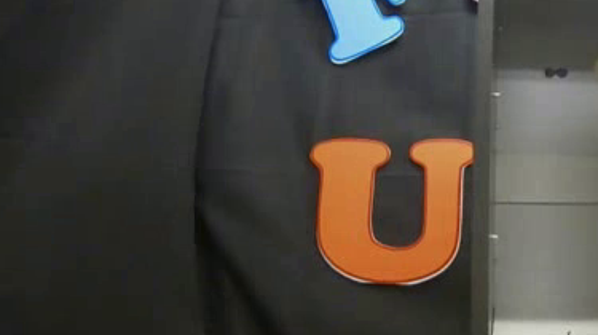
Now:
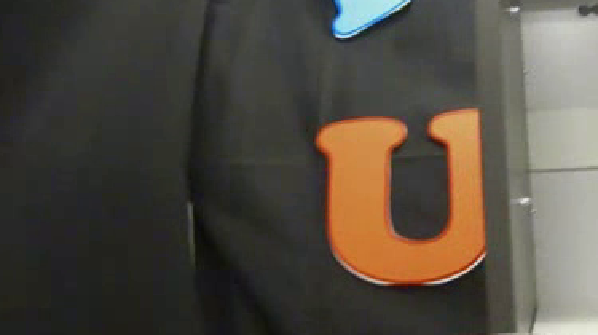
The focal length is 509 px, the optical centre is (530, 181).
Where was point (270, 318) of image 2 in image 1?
[259, 307]
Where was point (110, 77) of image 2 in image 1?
[129, 85]
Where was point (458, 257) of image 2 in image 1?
[429, 263]
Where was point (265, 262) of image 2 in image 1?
[259, 258]
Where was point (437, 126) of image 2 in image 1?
[418, 151]
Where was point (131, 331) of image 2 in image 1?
[137, 314]
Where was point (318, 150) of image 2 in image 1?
[311, 163]
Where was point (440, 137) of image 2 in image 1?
[420, 161]
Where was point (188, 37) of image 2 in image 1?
[198, 51]
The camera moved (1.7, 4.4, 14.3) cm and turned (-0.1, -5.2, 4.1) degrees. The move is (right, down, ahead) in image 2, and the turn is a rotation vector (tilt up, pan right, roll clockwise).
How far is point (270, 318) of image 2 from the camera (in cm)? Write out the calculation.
Same point in image 1: (259, 307)
Lens distortion: too large to triangulate
Depth ~ 72.1 cm
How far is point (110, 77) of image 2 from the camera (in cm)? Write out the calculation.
Same point in image 1: (129, 85)
Lens distortion: too large to triangulate
Depth ~ 58.5 cm
